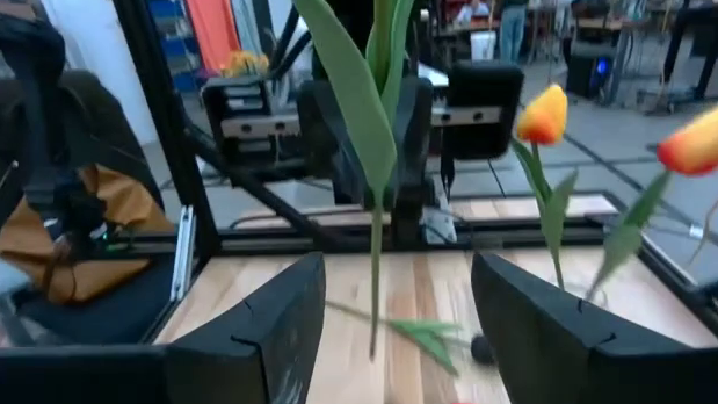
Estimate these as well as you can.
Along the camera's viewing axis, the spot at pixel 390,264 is 64 centimeters out.
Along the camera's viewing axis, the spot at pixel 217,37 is 403 centimeters out.
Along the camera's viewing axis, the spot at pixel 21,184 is 104 centimeters out.
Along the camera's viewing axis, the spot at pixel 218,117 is 23 centimeters out.
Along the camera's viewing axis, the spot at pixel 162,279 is 113 centimeters out.
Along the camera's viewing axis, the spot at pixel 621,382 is 5 centimeters out.
